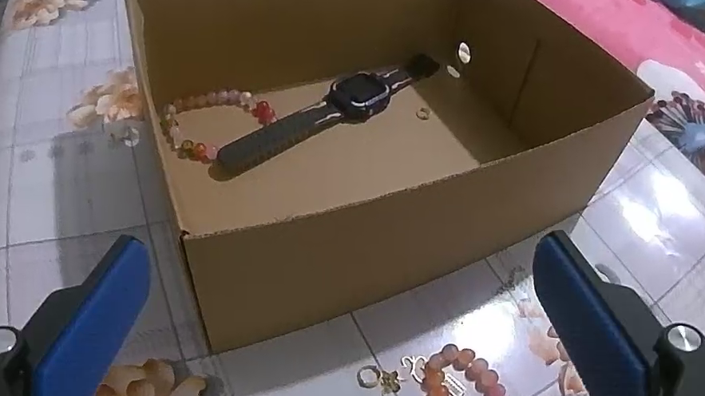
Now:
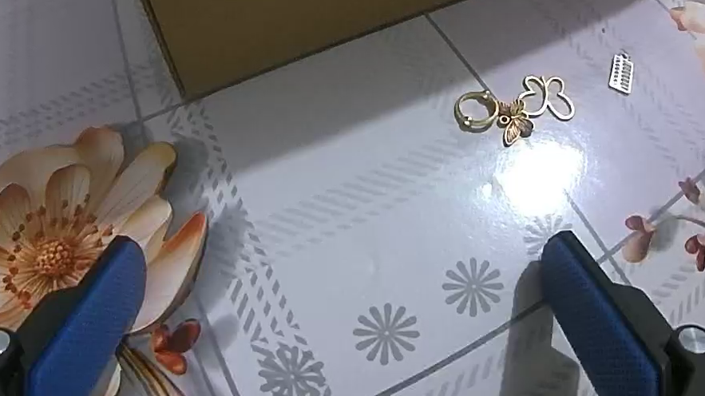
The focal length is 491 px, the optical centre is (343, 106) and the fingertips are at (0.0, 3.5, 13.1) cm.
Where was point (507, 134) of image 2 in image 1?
[385, 390]
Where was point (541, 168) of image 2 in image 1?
out of view
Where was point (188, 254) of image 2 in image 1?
out of view
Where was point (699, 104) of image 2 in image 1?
[518, 369]
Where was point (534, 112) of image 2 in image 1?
[403, 378]
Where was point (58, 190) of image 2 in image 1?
[135, 392]
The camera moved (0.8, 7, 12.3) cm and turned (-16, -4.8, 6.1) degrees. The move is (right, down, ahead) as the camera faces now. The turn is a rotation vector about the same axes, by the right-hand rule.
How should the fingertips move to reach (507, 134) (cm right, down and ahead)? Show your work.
In image 1: (385, 390)
Lens distortion: too large to triangulate
Depth ≈ 13.7 cm
Right of the camera ≈ 4.8 cm
Down from the camera ≈ 0.8 cm
From the fingertips = (right, down, depth) − fingertips = (4.8, 0.8, 13.7) − (0.0, 3.5, 13.1) = (4.8, -2.7, 0.6) cm
Between the fingers? no
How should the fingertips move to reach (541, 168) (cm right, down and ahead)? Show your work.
In image 1: out of view, so can't triangulate
Depth ≈ 13.0 cm
Right of the camera ≈ 5.6 cm
Down from the camera ≈ 1.7 cm
From the fingertips = (right, down, depth) − fingertips = (5.6, 1.7, 13.0) − (0.0, 3.5, 13.1) = (5.6, -1.8, -0.1) cm
Between the fingers? no
